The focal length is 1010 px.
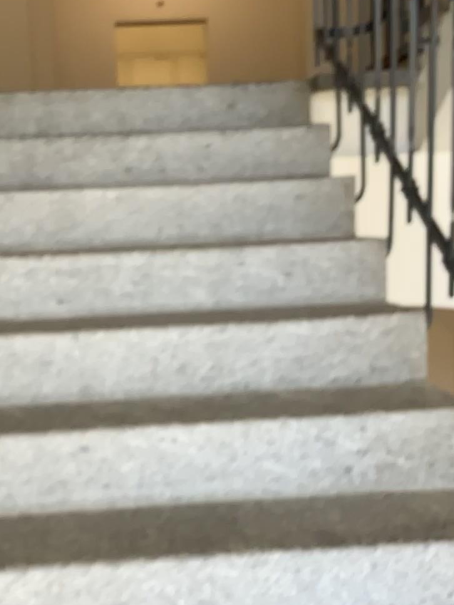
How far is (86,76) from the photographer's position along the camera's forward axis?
7.76 feet

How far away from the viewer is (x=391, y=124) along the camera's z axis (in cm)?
229

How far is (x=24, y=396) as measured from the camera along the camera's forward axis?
155 cm

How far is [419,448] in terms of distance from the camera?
1.93 meters

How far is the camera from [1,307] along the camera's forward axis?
77.2 inches

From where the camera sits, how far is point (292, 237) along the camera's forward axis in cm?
230

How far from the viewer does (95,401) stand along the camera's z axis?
6.05 ft

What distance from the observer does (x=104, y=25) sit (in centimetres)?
256

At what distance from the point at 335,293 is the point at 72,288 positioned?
0.56m

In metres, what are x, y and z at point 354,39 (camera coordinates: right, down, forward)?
(0.34, -0.71, 2.80)

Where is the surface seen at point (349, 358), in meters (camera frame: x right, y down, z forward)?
(0.23, 0.11, 1.94)

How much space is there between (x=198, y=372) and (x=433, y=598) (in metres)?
0.58

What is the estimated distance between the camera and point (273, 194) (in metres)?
2.40

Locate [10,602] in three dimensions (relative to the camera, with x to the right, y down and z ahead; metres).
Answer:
(-0.34, 0.48, 1.56)
